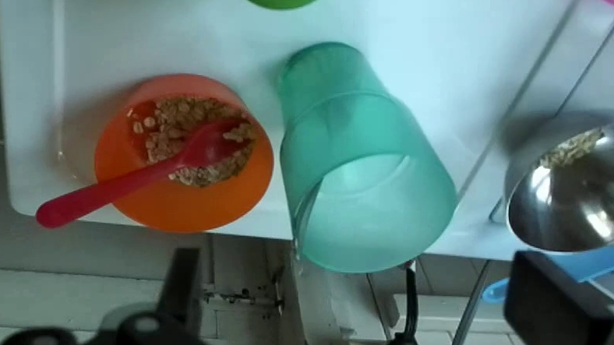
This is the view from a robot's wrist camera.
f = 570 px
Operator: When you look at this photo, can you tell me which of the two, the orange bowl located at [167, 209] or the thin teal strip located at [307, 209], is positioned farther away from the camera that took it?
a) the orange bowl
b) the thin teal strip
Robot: a
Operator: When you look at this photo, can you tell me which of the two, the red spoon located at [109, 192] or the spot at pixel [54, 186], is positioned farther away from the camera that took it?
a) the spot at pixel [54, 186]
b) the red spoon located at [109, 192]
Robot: a
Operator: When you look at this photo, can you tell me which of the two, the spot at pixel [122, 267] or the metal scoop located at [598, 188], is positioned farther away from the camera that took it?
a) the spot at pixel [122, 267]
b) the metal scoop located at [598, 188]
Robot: a
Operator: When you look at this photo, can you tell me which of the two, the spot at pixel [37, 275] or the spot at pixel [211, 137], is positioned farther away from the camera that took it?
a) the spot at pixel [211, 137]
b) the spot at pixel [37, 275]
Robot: b
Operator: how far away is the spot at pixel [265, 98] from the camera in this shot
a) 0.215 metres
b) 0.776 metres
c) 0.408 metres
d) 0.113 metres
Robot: c
